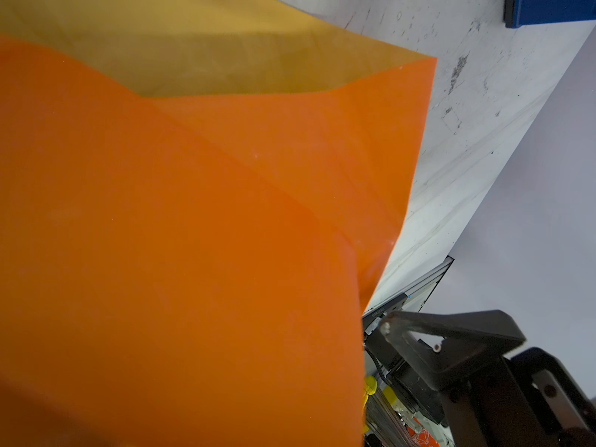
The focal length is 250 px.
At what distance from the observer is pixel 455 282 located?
658mm

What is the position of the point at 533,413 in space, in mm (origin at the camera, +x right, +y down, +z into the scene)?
(128, 97, 141)

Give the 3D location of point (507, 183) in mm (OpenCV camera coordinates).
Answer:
(416, -75, 511)

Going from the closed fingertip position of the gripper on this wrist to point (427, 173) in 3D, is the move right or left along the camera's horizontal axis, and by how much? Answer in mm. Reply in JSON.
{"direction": "right", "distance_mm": 146}

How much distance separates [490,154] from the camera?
0.390 m

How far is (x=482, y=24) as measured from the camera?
0.653 ft

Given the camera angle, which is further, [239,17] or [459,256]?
[459,256]

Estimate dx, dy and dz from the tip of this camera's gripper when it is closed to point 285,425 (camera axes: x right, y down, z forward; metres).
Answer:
(0.000, -0.001, -0.031)

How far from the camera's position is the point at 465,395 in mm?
165

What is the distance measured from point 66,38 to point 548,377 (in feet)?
0.844

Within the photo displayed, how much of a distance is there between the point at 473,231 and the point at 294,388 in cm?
65.2

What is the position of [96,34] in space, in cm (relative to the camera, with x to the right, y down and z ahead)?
(-6.1, -5.3, 7.3)

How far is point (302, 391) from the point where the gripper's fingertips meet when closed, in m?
0.023

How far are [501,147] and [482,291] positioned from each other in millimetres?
353

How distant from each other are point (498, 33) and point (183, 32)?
27.0cm

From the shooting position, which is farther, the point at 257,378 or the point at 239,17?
the point at 239,17

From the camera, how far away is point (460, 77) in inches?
8.72

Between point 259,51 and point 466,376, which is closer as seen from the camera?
point 259,51

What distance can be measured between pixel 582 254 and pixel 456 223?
0.717 ft

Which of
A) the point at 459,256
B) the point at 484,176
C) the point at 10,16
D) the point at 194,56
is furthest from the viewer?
the point at 459,256

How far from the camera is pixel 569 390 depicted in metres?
0.139

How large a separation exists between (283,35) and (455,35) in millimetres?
157

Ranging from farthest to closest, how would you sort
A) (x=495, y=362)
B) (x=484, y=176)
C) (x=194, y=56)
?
(x=484, y=176)
(x=495, y=362)
(x=194, y=56)

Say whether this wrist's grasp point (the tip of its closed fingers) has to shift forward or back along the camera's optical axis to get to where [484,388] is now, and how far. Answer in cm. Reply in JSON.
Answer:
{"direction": "forward", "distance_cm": 7.0}

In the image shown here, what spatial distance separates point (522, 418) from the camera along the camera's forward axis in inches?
5.63

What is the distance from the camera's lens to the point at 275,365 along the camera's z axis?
7.5cm

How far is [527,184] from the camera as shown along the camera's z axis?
49.3 centimetres
